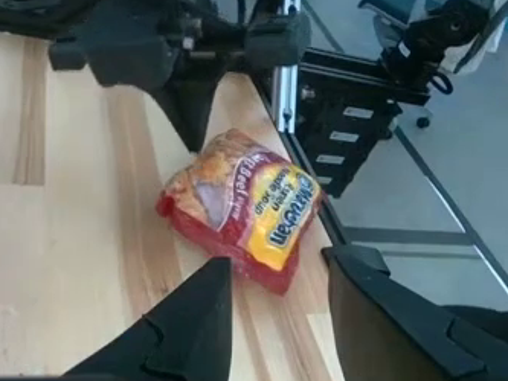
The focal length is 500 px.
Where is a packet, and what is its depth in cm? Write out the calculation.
Pixel: (240, 203)
Opposite edges: (184, 167), (301, 238)
Size in the image = √((301 − 184)² + (238 − 167)²) = 137 px
True size ≈ 10.2 cm
Depth = focal length × true size ÷ size in the image = 500 × 10.2 ÷ 137 = 37.2 cm
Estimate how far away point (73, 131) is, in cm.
41.9
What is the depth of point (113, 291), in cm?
31.8
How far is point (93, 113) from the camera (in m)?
0.446
